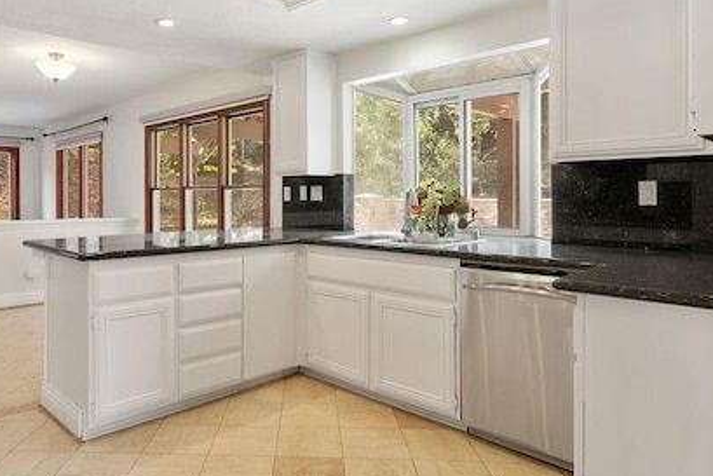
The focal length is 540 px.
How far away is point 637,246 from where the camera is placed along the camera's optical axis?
2605mm

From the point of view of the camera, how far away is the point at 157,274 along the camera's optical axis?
101 inches

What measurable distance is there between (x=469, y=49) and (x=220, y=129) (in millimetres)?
2671

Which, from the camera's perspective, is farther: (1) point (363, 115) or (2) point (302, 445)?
(1) point (363, 115)

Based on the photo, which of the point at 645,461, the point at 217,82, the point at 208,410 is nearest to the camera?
the point at 645,461

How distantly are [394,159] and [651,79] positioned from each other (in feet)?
6.41

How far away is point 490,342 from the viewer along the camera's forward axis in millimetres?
2500

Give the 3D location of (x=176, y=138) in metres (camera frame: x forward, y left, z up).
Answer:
(5.49, 1.94, 1.07)

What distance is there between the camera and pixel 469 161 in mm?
3703

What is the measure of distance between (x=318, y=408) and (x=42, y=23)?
2.68 m

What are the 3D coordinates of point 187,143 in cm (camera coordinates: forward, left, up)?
(537, 178, 99)

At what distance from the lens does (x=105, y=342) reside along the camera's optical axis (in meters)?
2.38

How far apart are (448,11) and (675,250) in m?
1.60

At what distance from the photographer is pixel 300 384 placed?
322 centimetres

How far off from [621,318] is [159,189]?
5.10m

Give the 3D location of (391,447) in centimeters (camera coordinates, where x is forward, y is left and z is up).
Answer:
(249, -14, -91)

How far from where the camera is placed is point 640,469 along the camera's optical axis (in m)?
1.65

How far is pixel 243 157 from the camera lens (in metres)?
4.83

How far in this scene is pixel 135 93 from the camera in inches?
228

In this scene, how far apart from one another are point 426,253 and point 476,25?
1404 mm

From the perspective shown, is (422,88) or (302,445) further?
(422,88)

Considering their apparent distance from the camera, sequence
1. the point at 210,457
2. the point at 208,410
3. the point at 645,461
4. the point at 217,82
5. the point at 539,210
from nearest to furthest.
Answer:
the point at 645,461
the point at 210,457
the point at 208,410
the point at 539,210
the point at 217,82
